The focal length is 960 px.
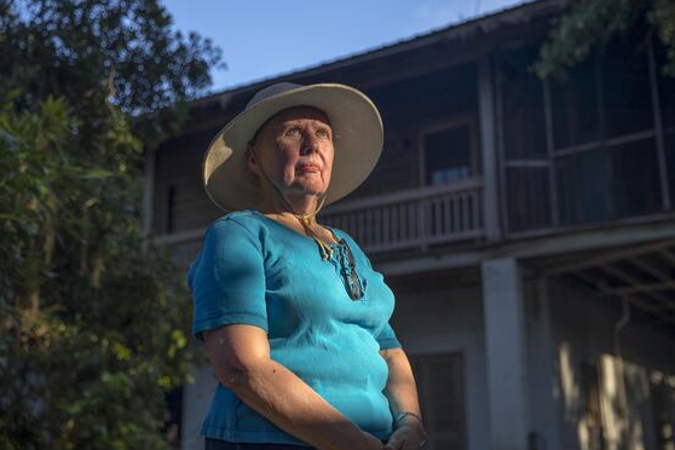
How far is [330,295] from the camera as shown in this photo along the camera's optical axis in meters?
1.85

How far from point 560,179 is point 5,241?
7010mm

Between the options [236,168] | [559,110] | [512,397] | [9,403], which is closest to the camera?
[236,168]

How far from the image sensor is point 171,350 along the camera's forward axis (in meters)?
8.04

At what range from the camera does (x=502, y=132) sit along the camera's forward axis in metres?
10.8

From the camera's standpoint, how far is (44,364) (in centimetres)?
682

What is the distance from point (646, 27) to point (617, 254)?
2.47 m

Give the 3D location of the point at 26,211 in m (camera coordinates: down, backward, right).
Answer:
(-0.08, -5.22, -1.68)

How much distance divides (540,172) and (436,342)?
2.65 metres

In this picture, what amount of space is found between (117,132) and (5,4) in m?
1.44

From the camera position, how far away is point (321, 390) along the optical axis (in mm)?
1774

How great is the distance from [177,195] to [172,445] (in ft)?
14.2

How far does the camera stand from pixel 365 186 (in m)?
13.9

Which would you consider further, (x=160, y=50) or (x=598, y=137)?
(x=598, y=137)

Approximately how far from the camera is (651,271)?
11011mm

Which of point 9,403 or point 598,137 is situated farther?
point 598,137

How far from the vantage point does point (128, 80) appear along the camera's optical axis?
880cm

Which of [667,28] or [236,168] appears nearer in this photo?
[236,168]

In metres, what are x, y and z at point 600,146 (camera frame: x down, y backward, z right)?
(-0.85, -10.50, 2.87)

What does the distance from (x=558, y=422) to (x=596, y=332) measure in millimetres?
2163

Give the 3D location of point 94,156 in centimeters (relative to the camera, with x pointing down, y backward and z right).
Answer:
(-57, -808, -203)

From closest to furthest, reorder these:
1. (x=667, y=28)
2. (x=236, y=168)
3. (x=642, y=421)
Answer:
1. (x=236, y=168)
2. (x=667, y=28)
3. (x=642, y=421)

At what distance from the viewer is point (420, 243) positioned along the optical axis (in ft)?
36.5
